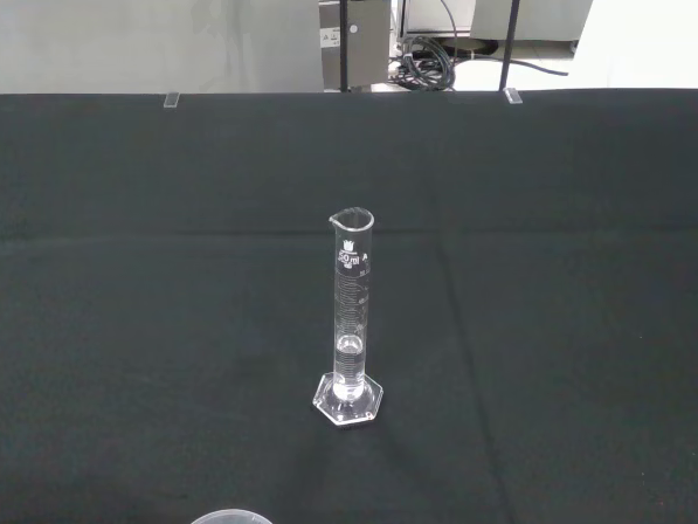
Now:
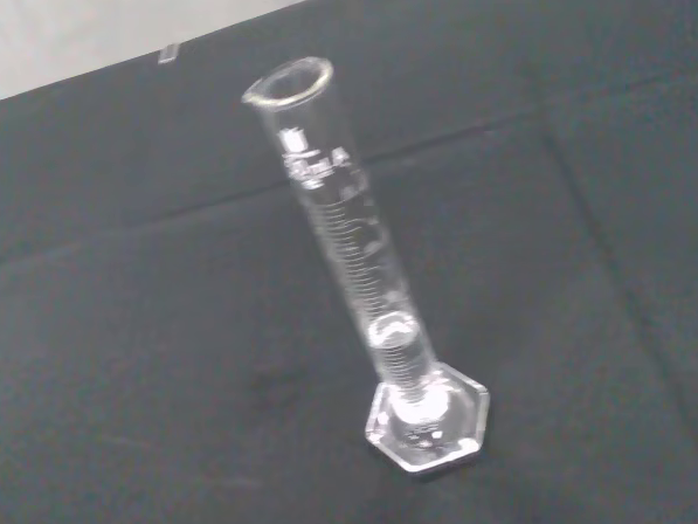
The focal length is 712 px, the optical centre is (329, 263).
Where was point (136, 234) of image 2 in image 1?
[150, 241]
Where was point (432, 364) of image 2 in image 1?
[363, 368]
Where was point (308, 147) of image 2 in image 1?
[353, 250]
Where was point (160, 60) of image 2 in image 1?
[164, 104]
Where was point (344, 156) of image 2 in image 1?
[365, 257]
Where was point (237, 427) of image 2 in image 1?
[229, 384]
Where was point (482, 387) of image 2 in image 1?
[380, 387]
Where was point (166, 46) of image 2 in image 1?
[167, 93]
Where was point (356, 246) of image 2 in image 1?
[354, 298]
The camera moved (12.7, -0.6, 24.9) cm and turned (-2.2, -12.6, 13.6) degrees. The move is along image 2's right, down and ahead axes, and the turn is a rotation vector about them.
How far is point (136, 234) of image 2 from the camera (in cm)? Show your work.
Match in image 1: (150, 241)
Lens distortion: small
Without the rotation = (150, 241) rotated by (2.2, 12.6, -13.6) degrees = (305, 238)
Disparity in x = 305 - 136 = 169 px
Pixels from centre = 305 - 329 = -24 px
Depth = (focal length · move right - pixels from centre · move ahead) / disparity = (712 · 12.7 - (-24) · 24.9) / 169 = (9042.4 - (-597.6)) / 169 = 9640 / 169 = 57.0 cm
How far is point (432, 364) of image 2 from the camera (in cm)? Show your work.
Match in image 1: (363, 368)
Lens distortion: small
Without the rotation = (363, 368) rotated by (2.2, 12.6, -13.6) degrees = (544, 314)
Disparity in x = 544 - 432 = 112 px
Pixels from centre = 544 - 329 = 215 px
Depth = (focal length · move right - pixels from centre · move ahead) / disparity = (712 · 12.7 - 215 · 24.9) / 112 = (9042.4 - 5353.5) / 112 = 3688.9 / 112 = 32.9 cm
